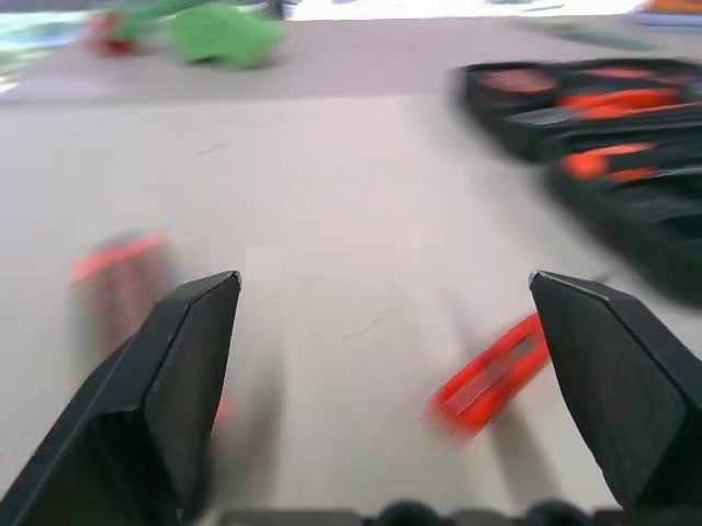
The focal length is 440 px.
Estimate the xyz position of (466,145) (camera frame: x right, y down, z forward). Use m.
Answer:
(0.075, -0.078, 0.281)

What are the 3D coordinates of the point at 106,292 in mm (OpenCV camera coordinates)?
(-92, 10, 163)

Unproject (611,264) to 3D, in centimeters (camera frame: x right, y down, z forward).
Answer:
(11.6, 0.0, 19.2)

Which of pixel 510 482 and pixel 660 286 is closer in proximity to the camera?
pixel 510 482

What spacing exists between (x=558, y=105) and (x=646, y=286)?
0.560ft

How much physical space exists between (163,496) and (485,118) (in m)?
0.28

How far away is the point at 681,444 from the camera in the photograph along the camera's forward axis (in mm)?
61

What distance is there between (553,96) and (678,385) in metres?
0.30

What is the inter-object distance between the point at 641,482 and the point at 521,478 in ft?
0.19

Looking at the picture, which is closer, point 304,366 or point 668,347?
point 668,347

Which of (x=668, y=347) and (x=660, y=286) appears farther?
(x=660, y=286)

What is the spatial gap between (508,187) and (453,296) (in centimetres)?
9.7

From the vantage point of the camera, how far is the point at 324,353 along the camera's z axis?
0.497ft

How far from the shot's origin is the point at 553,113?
28.6cm

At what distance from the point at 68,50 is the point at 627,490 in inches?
22.93

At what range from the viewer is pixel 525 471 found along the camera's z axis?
0.12 m

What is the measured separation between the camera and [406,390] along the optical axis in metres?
0.14

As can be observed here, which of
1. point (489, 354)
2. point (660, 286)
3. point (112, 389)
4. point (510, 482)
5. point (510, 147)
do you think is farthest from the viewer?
point (510, 147)

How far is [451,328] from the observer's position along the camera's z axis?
161 mm

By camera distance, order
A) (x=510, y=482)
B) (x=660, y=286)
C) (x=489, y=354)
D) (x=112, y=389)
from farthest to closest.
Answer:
(x=660, y=286) → (x=489, y=354) → (x=510, y=482) → (x=112, y=389)

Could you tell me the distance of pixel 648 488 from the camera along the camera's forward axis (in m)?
0.07

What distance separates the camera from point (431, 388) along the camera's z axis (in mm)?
140

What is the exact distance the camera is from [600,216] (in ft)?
0.66
